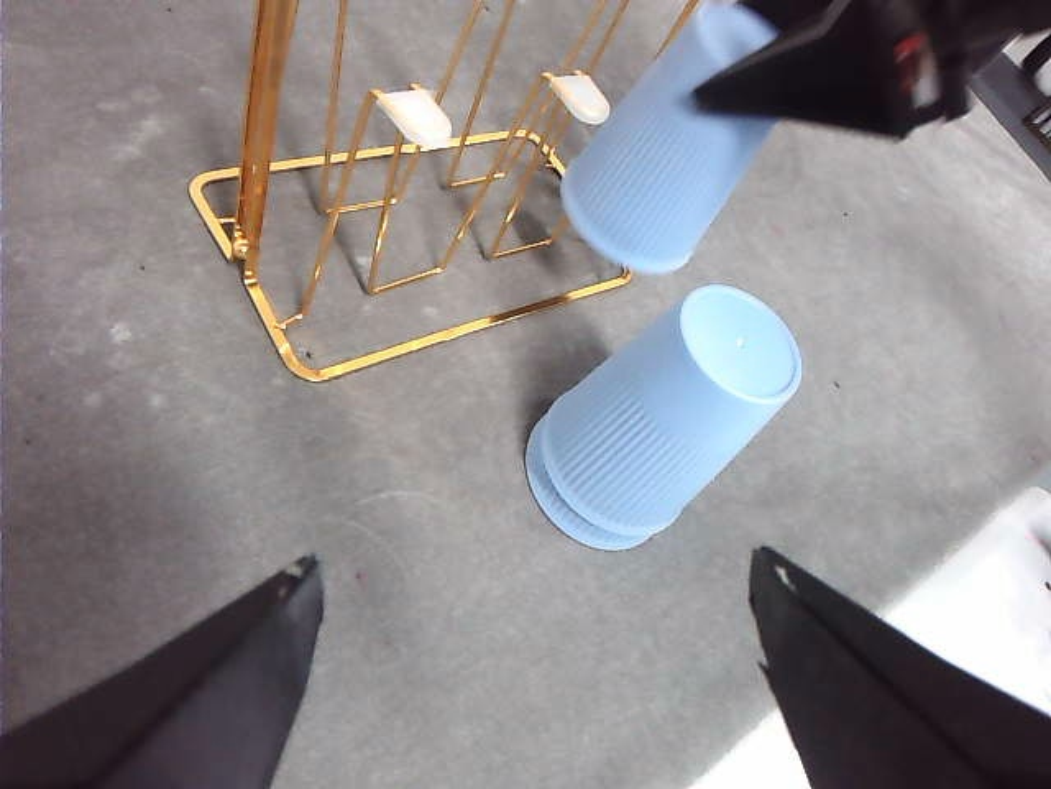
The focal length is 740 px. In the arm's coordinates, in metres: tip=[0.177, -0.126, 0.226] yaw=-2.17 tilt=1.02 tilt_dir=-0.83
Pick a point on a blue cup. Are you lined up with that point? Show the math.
Blue cup: at (633, 442)
Going straight down, the gripper lands at: (348, 778)
Gap right in the image ≈ 0.089 m
Gap up in the image ≈ 0.118 m
Image right, in the arm's axes = (cos(yaw), sin(yaw)) = (cos(-2.17), sin(-2.17)) = (-0.564, -0.826)
Image up, in the arm's axes = (-sin(yaw), cos(yaw)) = (0.826, -0.564)
Move = gap right × image right + gap up × image up = 0.089 × (-0.564, -0.826) + 0.118 × (0.826, -0.564) = (0.047, -0.140) m
Target = tip + move = (0.177, -0.126) + (0.047, -0.140) = (0.224, -0.266) m
Length of the move = √(0.047² + (-0.140)²) = 0.148 m
Lined up (within 0.02 m)? 0.148 ≥ 0.02, so no
